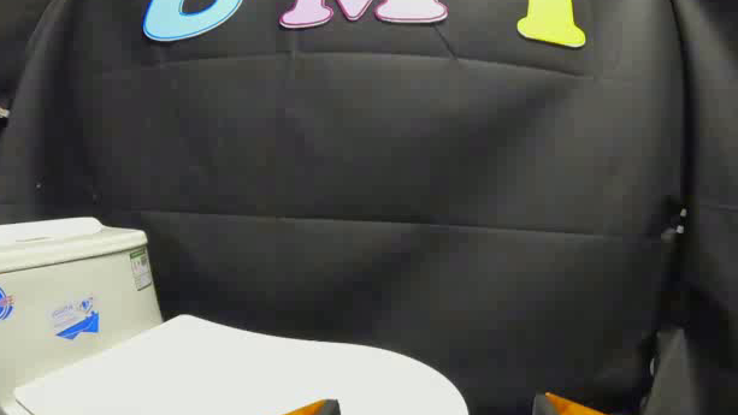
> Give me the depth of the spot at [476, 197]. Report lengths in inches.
28.8 in.
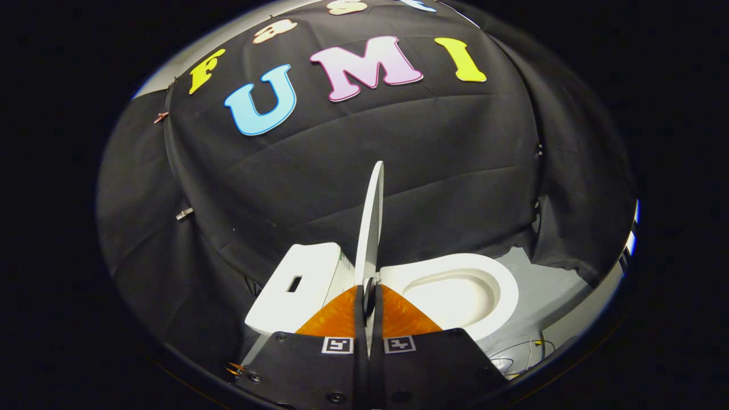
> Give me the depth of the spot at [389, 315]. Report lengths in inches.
3.7 in.
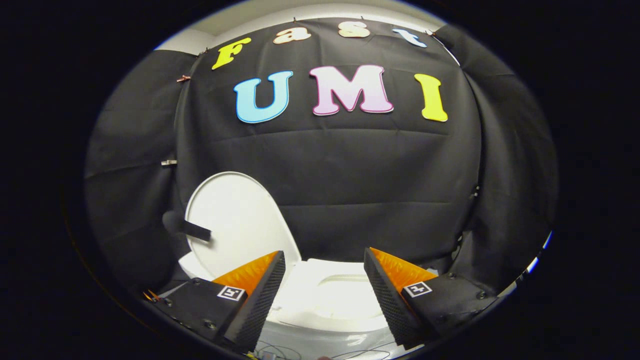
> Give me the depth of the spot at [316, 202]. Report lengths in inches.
29.8 in.
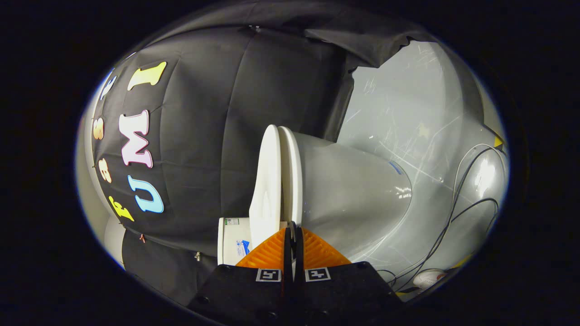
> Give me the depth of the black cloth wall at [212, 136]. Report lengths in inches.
23.5 in.
